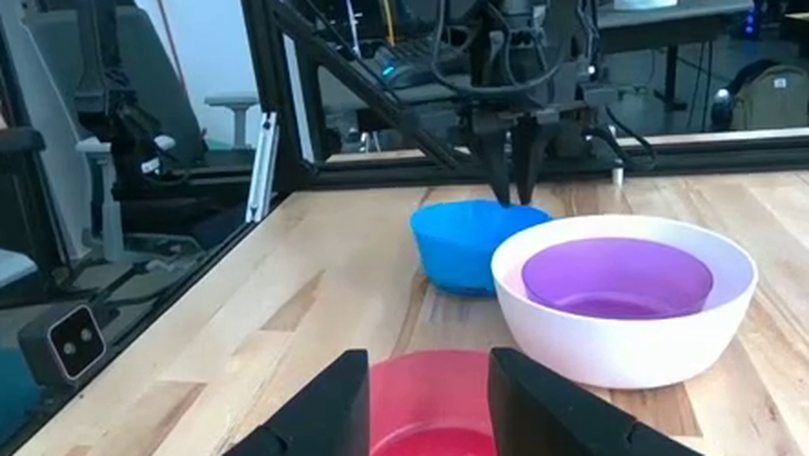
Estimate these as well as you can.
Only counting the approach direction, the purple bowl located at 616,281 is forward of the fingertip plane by 316 mm.
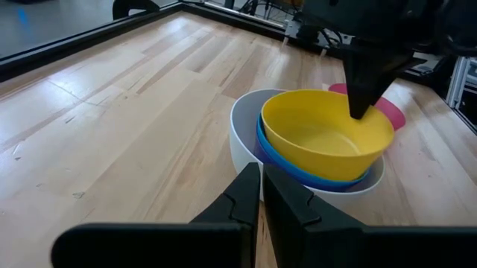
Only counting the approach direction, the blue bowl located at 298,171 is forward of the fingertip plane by 80 mm.
